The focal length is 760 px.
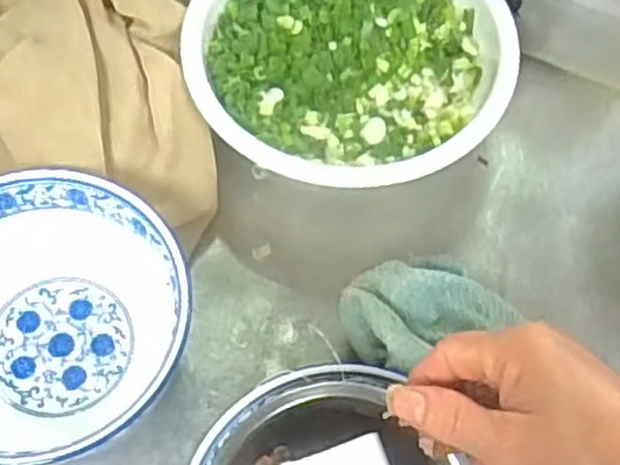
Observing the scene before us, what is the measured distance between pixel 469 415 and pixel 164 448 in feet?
0.773

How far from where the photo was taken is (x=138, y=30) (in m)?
0.529

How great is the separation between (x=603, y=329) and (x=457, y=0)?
0.254 meters

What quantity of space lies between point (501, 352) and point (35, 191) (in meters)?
0.298

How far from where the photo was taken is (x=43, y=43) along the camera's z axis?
509mm

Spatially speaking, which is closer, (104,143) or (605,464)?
(605,464)

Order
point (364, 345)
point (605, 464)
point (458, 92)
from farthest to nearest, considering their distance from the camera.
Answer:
point (458, 92)
point (364, 345)
point (605, 464)

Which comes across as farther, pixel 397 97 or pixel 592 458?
pixel 397 97

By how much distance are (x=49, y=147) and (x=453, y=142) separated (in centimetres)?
25.6

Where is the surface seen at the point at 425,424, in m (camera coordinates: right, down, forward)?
(0.047, 0.078, 0.303)

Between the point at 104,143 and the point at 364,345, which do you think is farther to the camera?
the point at 104,143

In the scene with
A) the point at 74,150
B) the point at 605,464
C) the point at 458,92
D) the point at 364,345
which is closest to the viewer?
the point at 605,464

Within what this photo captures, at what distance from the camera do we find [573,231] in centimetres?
53.6

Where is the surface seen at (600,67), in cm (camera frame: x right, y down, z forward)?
(21.7, -12.2, 58.8)

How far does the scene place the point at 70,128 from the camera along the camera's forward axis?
48.9 centimetres

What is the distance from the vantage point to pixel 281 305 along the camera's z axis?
0.504 metres

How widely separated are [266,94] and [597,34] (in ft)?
0.812

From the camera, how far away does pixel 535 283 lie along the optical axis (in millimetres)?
523

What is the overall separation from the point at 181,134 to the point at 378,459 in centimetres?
27.7

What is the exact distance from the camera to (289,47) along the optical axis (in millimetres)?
561

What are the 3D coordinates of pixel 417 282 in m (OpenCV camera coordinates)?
(0.065, 0.030, 0.458)

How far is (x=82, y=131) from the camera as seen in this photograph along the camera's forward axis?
0.492m

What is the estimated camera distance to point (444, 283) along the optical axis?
46.1 cm
